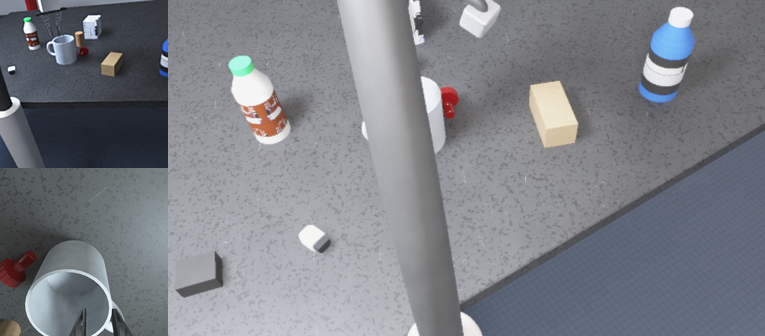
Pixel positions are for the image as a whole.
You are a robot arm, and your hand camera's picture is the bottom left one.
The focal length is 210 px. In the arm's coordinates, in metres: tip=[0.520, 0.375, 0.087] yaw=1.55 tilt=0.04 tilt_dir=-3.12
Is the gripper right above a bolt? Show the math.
Bolt: pixel (15, 269)
Where the gripper would land: (95, 264)
Gap right in the picture ≈ -0.101 m
Gap up in the picture ≈ 0.003 m
Picture right, in the arm's axes = (cos(yaw), sin(yaw)) = (cos(1.55), sin(1.55)) = (0.021, 1.000)
Picture up, in the arm's axes = (-sin(yaw), cos(yaw)) = (-1.000, 0.021)
Move = gap right · picture right + gap up · picture up = -0.101 · (0.021, 1.000) + 0.003 · (-1.000, 0.021) = (-0.005, -0.101) m
Goal = tip + move = (0.520, 0.375) + (-0.005, -0.101) = (0.515, 0.274) m
Distance to move = √((-0.005)² + (-0.101)²) = 0.101 m
Lined up (within 0.02 m)? 0.101 ≥ 0.02, so no
